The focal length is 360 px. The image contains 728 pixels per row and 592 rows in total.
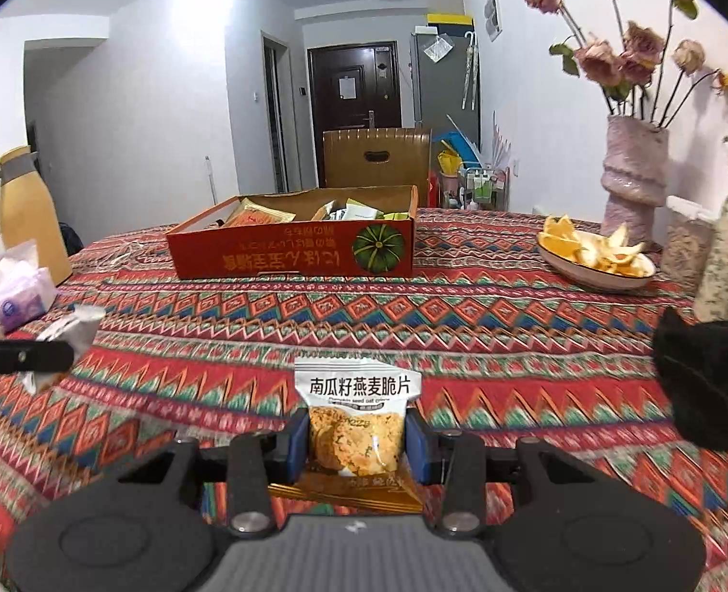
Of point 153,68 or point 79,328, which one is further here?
point 153,68

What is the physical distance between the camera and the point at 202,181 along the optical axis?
2.690m

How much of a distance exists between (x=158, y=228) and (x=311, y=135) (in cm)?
419.9

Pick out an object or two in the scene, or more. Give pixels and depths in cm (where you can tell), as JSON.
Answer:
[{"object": "oat crisp packet", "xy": [357, 418], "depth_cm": 12.1}, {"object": "pink vase", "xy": [633, 178], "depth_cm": 44.0}, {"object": "black cloth", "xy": [698, 375]}, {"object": "yellow thermos", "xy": [27, 216]}, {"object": "red box", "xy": [294, 260], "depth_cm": 41.0}, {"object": "tissue pack", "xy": [20, 293]}]

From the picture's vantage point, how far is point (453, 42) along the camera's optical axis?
2322 mm

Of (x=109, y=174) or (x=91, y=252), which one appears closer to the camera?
(x=91, y=252)

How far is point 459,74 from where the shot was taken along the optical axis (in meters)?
2.453

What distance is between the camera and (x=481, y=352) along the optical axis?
0.891 feet

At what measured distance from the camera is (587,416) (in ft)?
0.647

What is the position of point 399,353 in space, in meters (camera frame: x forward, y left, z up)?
(0.276, -0.028, -0.045)

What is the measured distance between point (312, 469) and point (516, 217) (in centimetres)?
66.3

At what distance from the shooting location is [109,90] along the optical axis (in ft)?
7.573

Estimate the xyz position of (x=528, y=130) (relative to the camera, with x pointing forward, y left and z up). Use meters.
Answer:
(1.417, -0.759, 0.790)

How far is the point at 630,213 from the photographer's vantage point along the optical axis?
476 millimetres

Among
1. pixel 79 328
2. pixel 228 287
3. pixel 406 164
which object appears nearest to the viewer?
pixel 79 328

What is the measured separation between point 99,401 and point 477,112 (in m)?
3.078

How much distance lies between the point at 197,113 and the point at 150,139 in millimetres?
545

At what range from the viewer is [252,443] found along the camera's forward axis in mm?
84
